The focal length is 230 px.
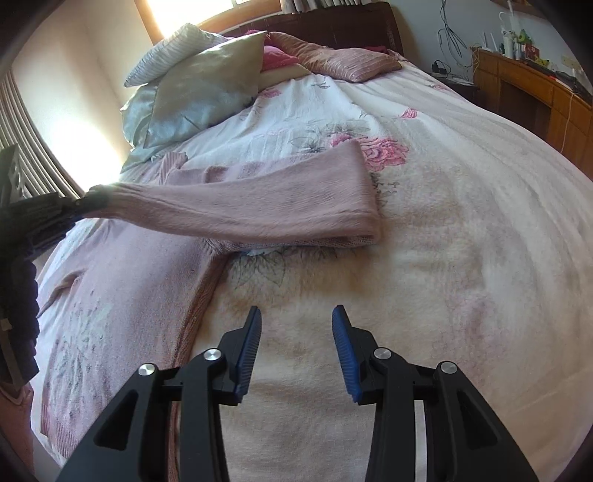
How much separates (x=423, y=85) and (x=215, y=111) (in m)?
0.693

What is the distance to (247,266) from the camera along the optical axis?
0.681ft

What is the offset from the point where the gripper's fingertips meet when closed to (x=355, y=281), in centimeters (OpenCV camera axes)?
(4.4, -1.5, 3.9)

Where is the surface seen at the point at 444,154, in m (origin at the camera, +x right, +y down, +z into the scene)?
(0.195, -0.129, 0.234)

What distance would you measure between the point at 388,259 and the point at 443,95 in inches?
24.86

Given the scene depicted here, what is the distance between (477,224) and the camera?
0.528ft

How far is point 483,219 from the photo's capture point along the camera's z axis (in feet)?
0.530

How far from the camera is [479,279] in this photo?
0.445 feet

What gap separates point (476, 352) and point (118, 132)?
7.781 feet

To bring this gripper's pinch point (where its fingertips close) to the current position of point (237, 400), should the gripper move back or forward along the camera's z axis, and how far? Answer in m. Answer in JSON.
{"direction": "back", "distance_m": 0.066}

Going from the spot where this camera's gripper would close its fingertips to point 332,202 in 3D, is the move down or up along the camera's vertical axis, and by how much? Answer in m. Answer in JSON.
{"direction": "up", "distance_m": 0.078}

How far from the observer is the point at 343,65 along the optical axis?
638 mm

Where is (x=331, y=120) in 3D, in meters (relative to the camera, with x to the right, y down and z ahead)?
(0.064, -0.244, 0.368)

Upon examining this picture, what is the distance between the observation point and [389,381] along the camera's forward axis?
6.2cm

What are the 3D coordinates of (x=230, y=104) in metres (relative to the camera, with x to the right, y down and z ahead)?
(-0.213, -0.479, 0.603)

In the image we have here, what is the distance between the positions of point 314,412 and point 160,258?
0.798 feet

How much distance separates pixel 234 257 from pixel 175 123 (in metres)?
0.686

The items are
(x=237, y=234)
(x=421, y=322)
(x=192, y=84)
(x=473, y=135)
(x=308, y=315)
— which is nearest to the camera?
(x=421, y=322)

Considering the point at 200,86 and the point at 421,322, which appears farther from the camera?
the point at 200,86

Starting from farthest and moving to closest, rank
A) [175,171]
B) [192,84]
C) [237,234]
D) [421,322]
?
[192,84] → [175,171] → [237,234] → [421,322]

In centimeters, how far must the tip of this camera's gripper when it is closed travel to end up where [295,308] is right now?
3.9

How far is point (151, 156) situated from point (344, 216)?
870 mm

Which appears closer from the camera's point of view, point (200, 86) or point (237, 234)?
point (237, 234)

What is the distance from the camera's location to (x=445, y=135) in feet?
0.850

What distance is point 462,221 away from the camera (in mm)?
168

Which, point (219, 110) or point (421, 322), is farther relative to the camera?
point (219, 110)

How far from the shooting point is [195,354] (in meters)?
0.165
